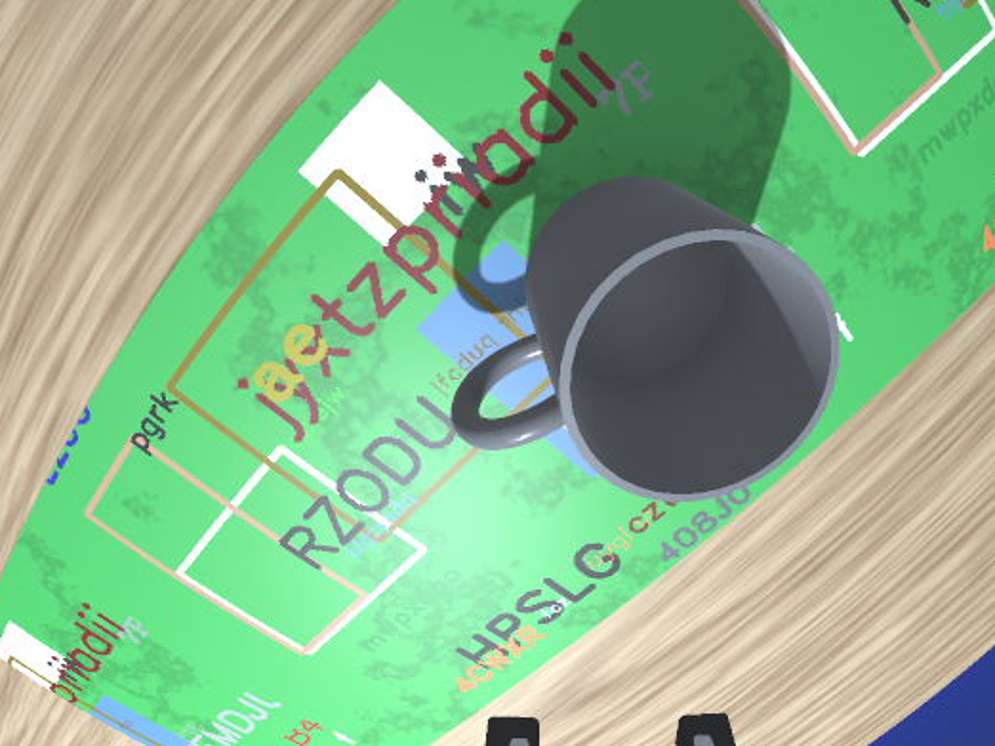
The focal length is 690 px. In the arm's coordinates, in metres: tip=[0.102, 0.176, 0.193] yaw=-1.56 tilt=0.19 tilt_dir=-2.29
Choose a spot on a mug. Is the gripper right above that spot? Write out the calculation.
Mug: pixel (664, 344)
Spot straight below the gripper: (536, 437)
Error right in the picture ≈ 0.063 m
Error up in the picture ≈ -0.004 m
Picture right, in the arm's axes = (cos(yaw), sin(yaw)) = (cos(-1.56), sin(-1.56)) = (0.011, -1.000)
Picture up, in the arm's axes = (-sin(yaw), cos(yaw)) = (1.000, 0.011)
Move = error right × picture right + error up × picture up = 0.063 × (0.011, -1.000) + (-0.004) × (1.000, 0.011) = (-0.003, -0.063) m
Goal = tip + move = (0.102, 0.176) + (-0.003, -0.063) = (0.099, 0.113) m
Distance to move = √((-0.003)² + (-0.063)²) = 0.063 m
Lined up (within 0.02 m)? 0.063 ≥ 0.02, so no
